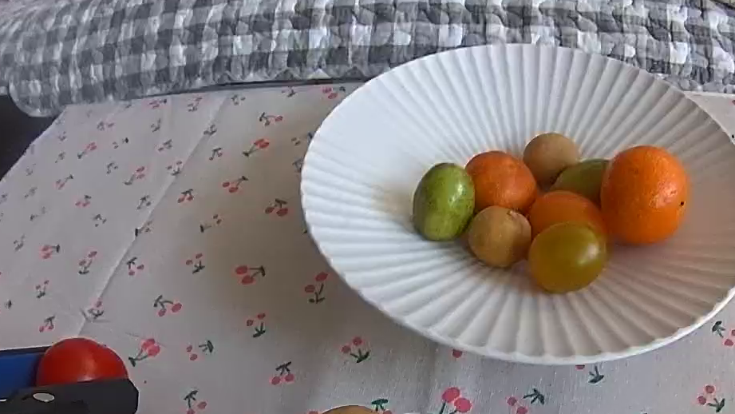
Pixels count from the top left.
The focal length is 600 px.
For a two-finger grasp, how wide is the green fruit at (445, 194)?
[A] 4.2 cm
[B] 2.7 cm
B
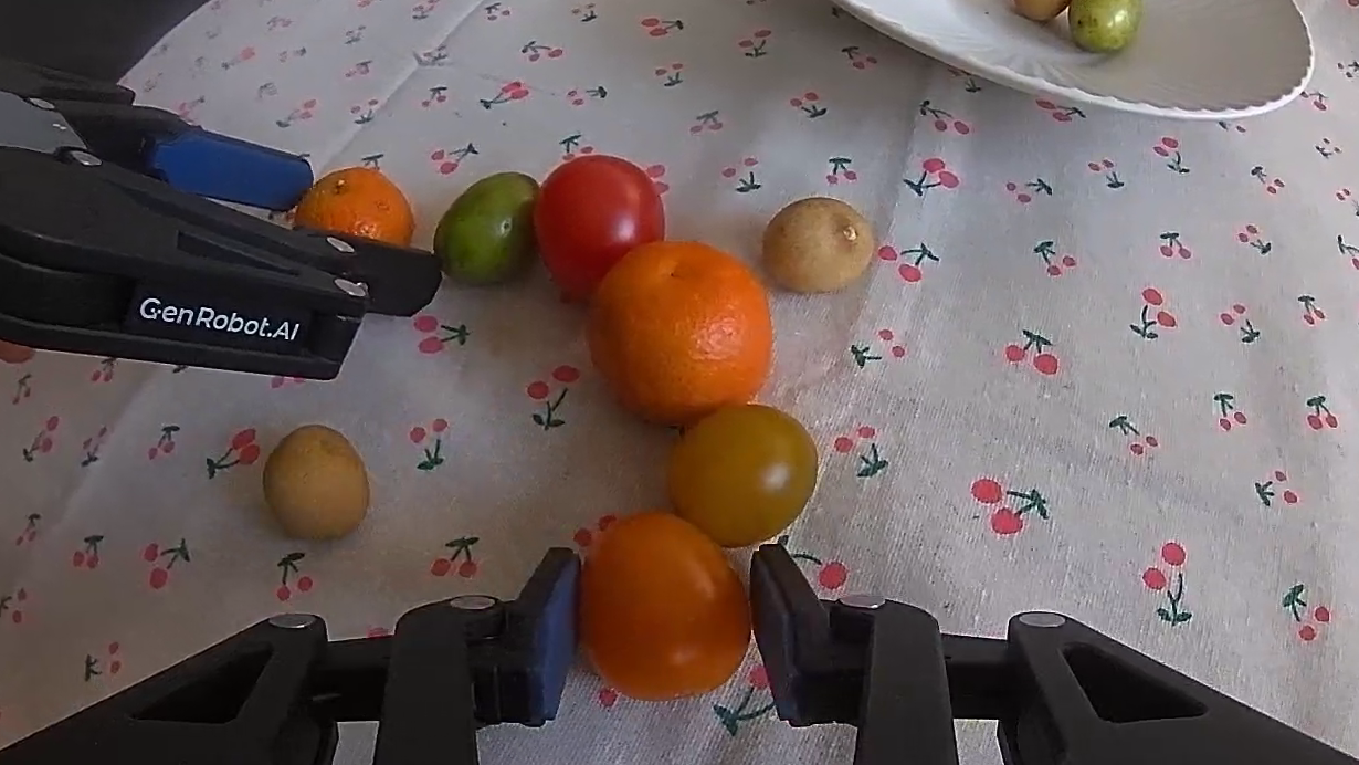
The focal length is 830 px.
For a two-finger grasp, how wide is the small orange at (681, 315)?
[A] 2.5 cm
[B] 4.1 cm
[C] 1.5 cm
B
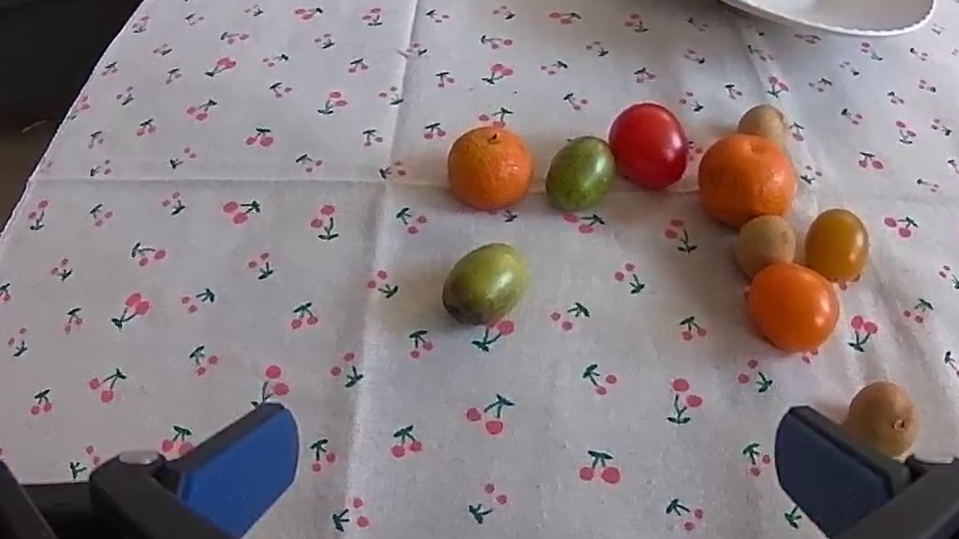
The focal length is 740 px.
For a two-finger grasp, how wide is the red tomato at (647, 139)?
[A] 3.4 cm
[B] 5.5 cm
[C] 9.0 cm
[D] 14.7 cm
A
